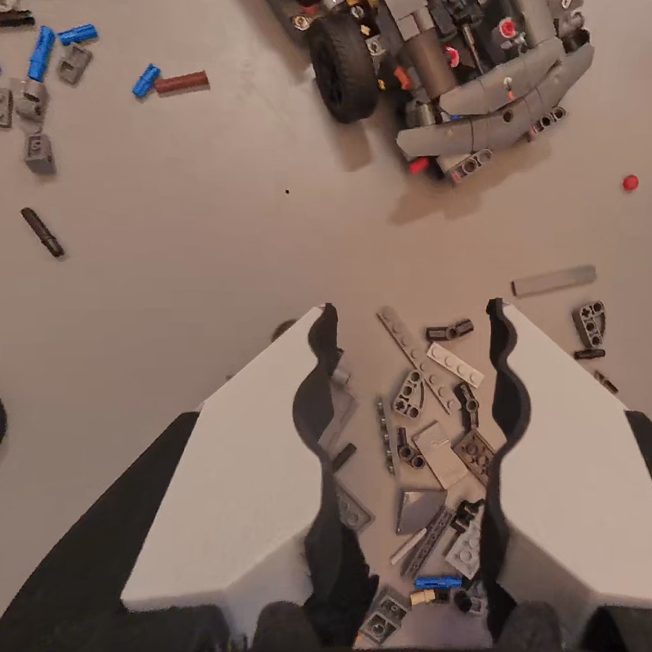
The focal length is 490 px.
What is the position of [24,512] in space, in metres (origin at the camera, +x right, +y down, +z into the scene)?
(-0.128, 0.084, 0.238)

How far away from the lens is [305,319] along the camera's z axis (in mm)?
124

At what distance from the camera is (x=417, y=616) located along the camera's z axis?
233 mm

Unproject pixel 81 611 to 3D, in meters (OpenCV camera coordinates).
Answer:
(-0.029, 0.035, 0.064)

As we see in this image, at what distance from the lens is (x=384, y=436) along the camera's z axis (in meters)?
0.23

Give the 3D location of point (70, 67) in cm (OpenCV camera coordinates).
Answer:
(-10.9, -11.4, 25.1)

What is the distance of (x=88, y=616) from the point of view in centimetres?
6.3

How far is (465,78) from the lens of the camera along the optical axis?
0.743 feet

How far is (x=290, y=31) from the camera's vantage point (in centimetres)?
24.7

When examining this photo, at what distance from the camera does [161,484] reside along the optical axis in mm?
81

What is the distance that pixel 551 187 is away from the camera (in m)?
0.25

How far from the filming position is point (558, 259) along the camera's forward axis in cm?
24.7
